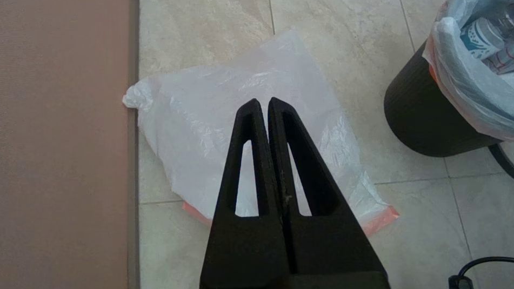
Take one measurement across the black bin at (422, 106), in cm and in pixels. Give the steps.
Actual size ≈ 17.9 cm
Edges: (398, 74), (459, 153)
Apparent size = sqrt((459 - 398)^2 + (153 - 74)^2) = 100 px
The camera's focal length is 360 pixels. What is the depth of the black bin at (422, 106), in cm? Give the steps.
Distance = focal length * actual size / apparent size = 360 * 17.9 / 100 = 64.4 cm
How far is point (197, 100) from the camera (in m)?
0.585
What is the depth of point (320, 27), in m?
0.810
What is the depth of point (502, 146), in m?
0.708
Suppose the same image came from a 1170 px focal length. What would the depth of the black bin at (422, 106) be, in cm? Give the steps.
Distance = focal length * actual size / apparent size = 1170 * 17.9 / 100 = 209.4 cm
